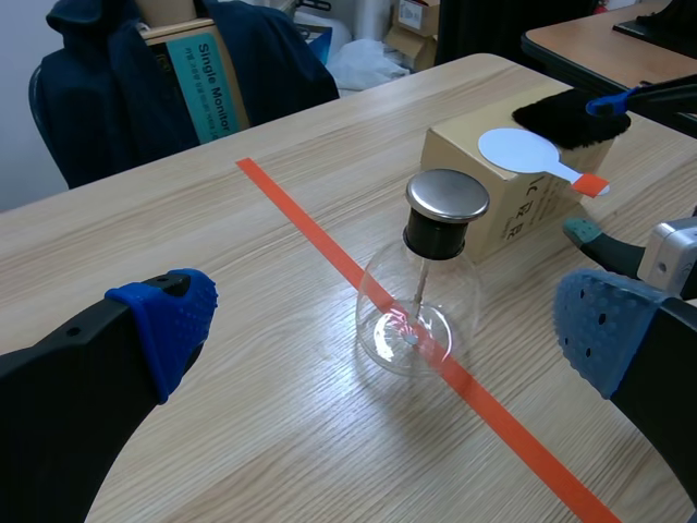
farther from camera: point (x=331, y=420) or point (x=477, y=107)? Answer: point (x=477, y=107)
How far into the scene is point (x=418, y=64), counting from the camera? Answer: ~220.9 cm
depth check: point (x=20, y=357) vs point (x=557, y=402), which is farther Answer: point (x=557, y=402)
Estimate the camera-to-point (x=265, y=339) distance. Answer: ~35.8 cm
